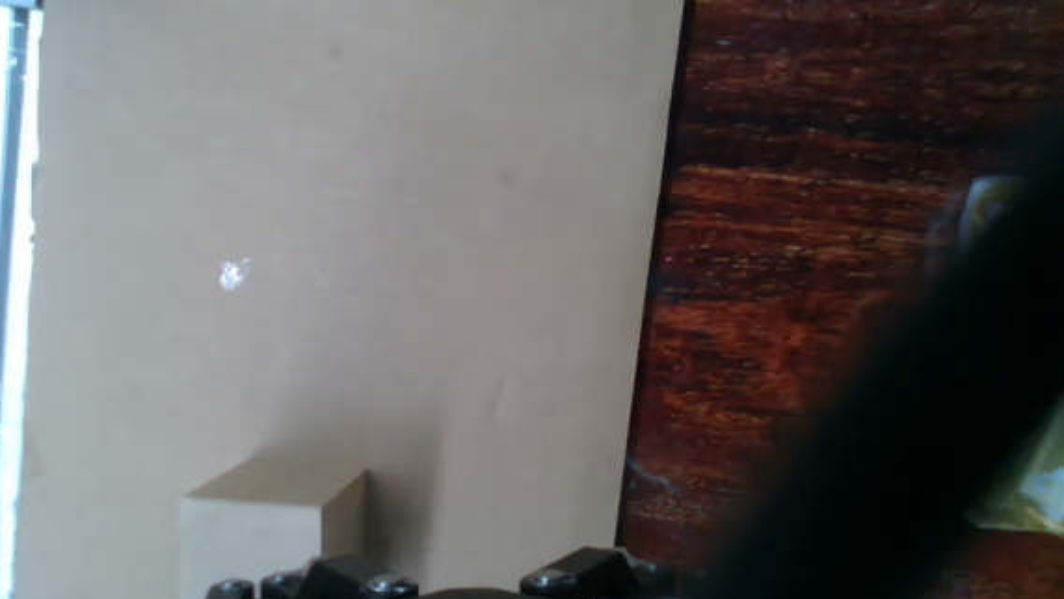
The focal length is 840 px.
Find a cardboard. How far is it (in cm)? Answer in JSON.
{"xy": [348, 177], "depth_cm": 37.7}
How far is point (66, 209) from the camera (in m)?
0.40
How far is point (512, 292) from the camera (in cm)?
36.9
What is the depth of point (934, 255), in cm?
34.8
